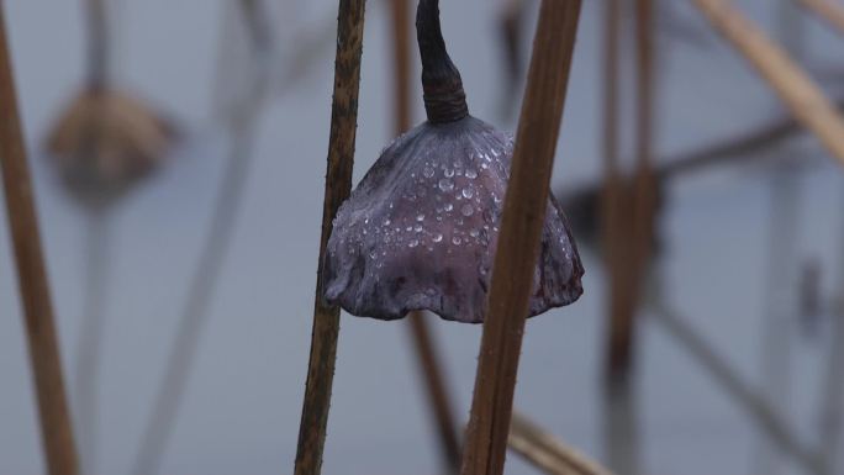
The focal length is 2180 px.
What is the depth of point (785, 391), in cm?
132.2
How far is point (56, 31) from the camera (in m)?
1.689
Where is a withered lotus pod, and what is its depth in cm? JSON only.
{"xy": [107, 146], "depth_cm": 155.2}
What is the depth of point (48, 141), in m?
1.554
